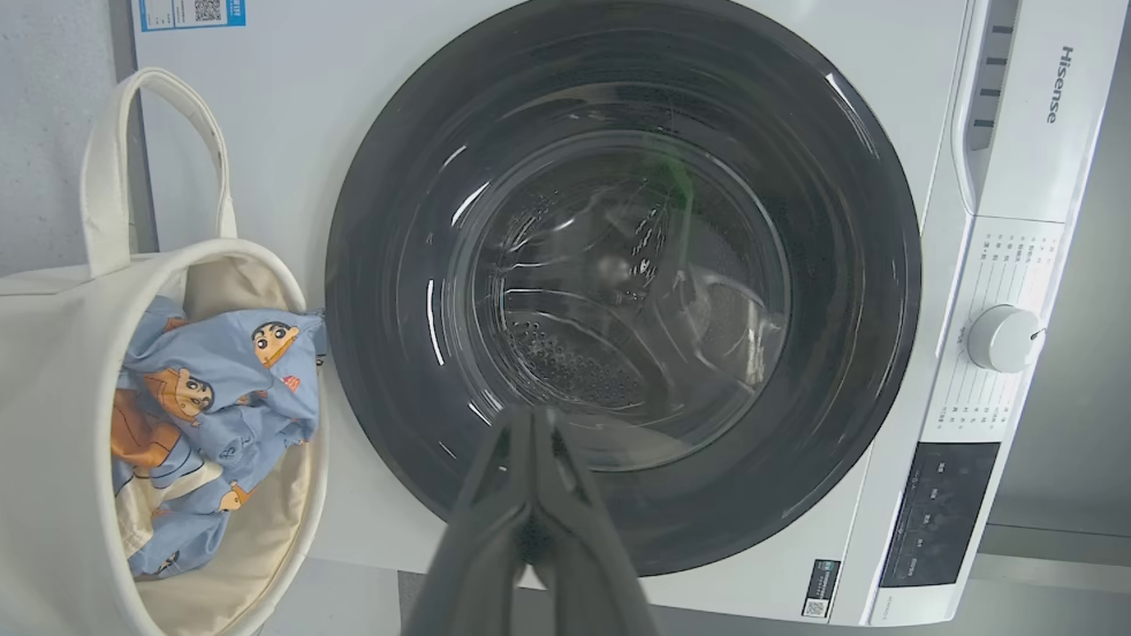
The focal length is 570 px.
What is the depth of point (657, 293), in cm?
55.5
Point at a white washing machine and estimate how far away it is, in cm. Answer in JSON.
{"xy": [659, 195], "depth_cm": 53.0}
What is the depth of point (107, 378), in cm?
32.1
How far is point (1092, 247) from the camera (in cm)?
107.6
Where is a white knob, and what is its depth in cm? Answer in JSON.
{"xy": [1007, 335], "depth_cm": 52.8}
